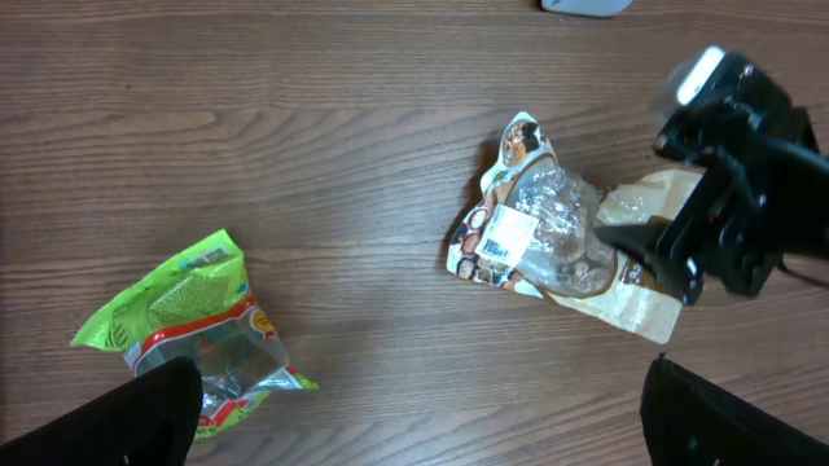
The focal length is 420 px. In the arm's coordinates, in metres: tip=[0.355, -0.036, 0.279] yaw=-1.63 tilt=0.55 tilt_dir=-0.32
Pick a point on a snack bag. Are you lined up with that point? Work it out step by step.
Snack bag: at (188, 315)
Spot straight below the gripper: (365, 293)
Gap right in the image ≈ -0.130 m
Gap up in the image ≈ -0.014 m
Image right, in the arm's axes = (cos(yaw), sin(yaw)) = (cos(-1.63), sin(-1.63)) = (-0.059, -0.998)
Image up, in the arm's axes = (-sin(yaw), cos(yaw)) = (0.998, -0.059)
Move = gap right × image right + gap up × image up = -0.130 × (-0.059, -0.998) + (-0.014) × (0.998, -0.059) = (-0.006, 0.131) m
Goal = tip + move = (0.355, -0.036) + (-0.006, 0.131) = (0.349, 0.095) m
Length of the move = √((-0.006)² + 0.131²) = 0.131 m
Lined up (within 0.02 m)? 0.131 ≥ 0.02, so no
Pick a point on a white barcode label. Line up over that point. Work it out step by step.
White barcode label: at (511, 228)
Spot straight below the gripper: (365, 293)
Gap right in the image ≈ 0.123 m
Gap up in the image ≈ 0.058 m
Image right, in the arm's axes = (cos(yaw), sin(yaw)) = (cos(-1.63), sin(-1.63)) = (-0.059, -0.998)
Image up, in the arm's axes = (-sin(yaw), cos(yaw)) = (0.998, -0.059)
Move = gap right × image right + gap up × image up = 0.123 × (-0.059, -0.998) + 0.058 × (0.998, -0.059) = (0.051, -0.126) m
Goal = tip + move = (0.355, -0.036) + (0.051, -0.126) = (0.406, -0.162) m
Length of the move = √(0.051² + (-0.126)²) = 0.136 m
Already lined up (within 0.02 m)? 0.136 ≥ 0.02, so no
